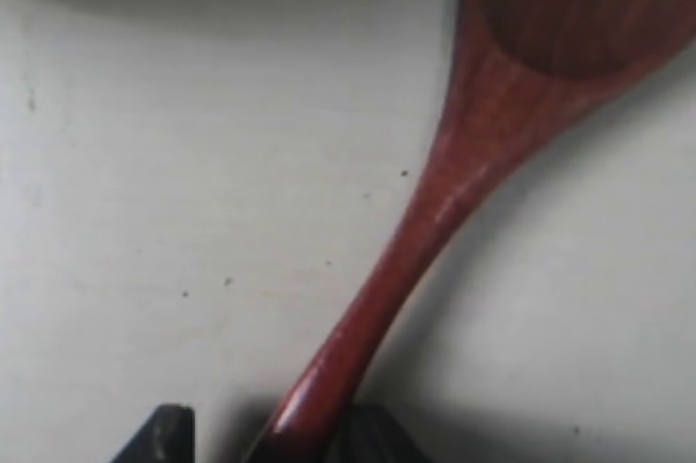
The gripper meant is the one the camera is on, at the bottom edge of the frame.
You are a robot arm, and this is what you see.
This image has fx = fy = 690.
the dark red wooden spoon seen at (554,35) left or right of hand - Right.
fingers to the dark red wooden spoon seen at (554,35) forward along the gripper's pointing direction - 1.2 cm.
